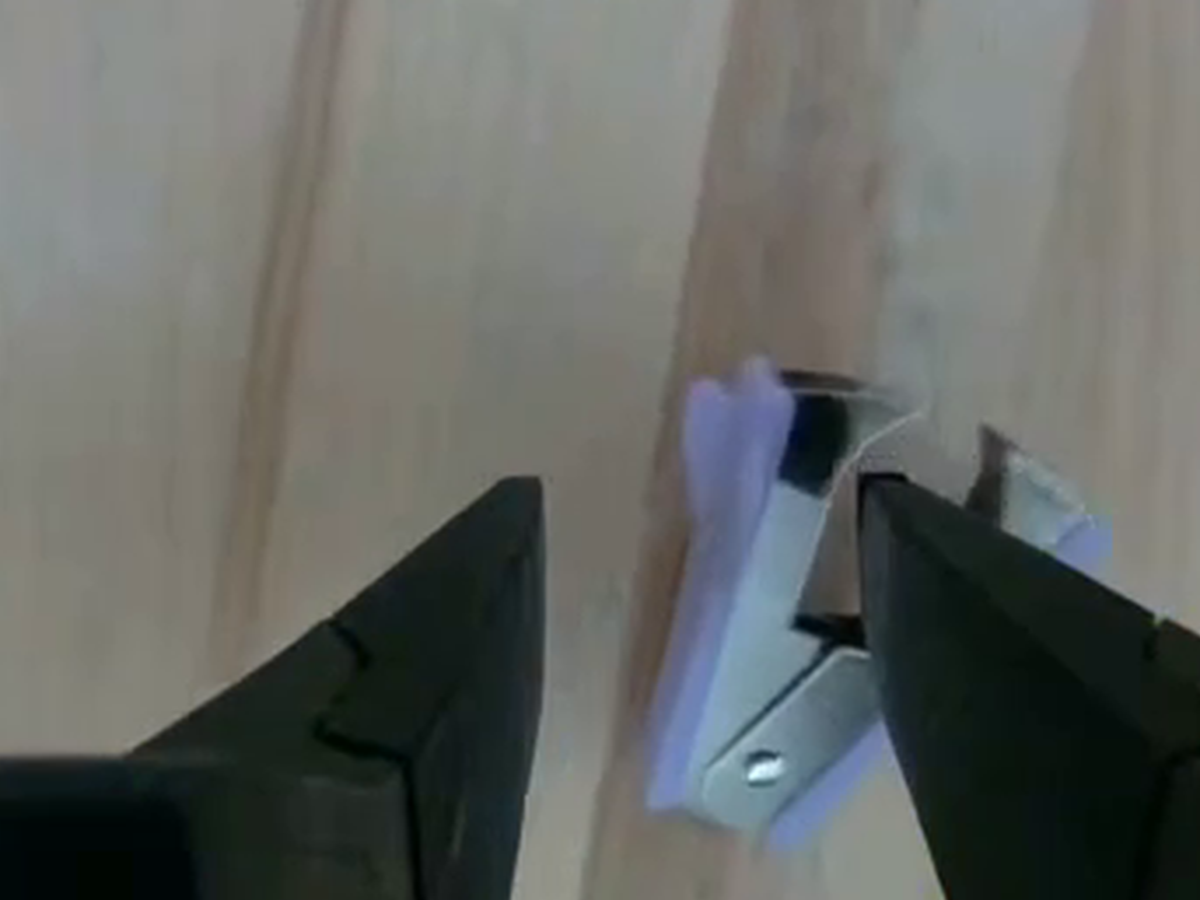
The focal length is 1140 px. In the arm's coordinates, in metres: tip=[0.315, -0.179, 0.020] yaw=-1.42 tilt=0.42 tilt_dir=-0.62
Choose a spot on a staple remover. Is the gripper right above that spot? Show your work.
Staple remover: pixel (764, 618)
Spot straight below the gripper: (619, 470)
Gap right in the picture ≈ 0.013 m
Gap up in the picture ≈ -0.015 m
Picture right, in the arm's axes = (cos(yaw), sin(yaw)) = (cos(-1.42), sin(-1.42)) = (0.150, -0.989)
Picture up, in the arm's axes = (-sin(yaw), cos(yaw)) = (0.989, 0.150)
Move = gap right * picture right + gap up * picture up = 0.013 * (0.150, -0.989) + (-0.015) * (0.989, 0.150) = (-0.013, -0.015) m
New position = tip + move = (0.315, -0.179) + (-0.013, -0.015) = (0.302, -0.194) m
Distance to move = sqrt((-0.013)^2 + (-0.015)^2) = 0.01985 m
Lined up (within 0.02 m)? 0.01985 < 0.02, so yes
